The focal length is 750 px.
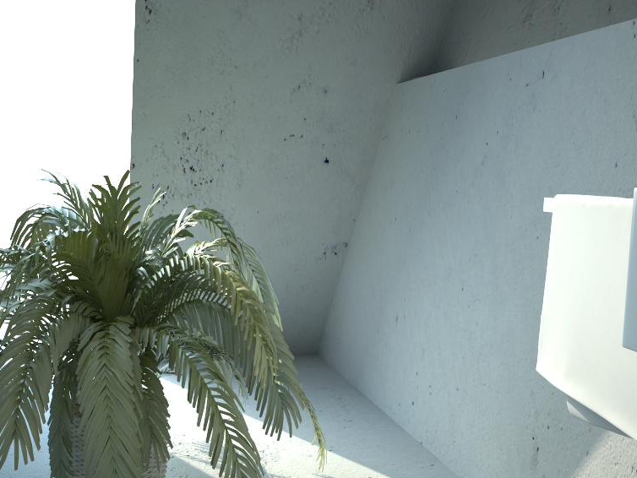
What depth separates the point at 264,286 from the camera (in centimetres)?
223

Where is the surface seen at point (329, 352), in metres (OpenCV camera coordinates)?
(0.05, 0.53, 3.51)

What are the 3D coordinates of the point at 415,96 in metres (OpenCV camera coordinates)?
(0.33, -0.49, 2.58)

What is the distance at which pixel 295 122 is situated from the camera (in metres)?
2.75

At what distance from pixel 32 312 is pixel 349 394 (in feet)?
5.54

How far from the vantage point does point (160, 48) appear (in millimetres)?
2444

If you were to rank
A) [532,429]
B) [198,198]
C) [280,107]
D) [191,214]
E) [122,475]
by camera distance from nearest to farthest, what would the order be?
[122,475]
[532,429]
[191,214]
[280,107]
[198,198]

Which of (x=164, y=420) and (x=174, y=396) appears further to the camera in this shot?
(x=174, y=396)

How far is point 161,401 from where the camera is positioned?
1752mm

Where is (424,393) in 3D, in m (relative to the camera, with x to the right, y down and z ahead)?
(0.35, 0.52, 2.50)

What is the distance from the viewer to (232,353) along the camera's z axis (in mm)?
1777

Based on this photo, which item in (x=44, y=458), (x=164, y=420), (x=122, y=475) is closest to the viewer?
(x=122, y=475)

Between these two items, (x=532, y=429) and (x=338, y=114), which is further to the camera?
(x=338, y=114)

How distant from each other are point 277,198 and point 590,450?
1.65 m

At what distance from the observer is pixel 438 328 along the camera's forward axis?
7.85ft

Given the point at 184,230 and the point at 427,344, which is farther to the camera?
the point at 427,344

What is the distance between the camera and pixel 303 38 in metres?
2.53

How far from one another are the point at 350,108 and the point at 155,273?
120 cm

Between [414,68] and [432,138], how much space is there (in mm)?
393

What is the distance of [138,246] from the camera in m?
1.88

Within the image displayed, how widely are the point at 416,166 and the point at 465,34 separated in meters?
0.46

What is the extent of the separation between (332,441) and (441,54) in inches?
54.8

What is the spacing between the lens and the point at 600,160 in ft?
5.37
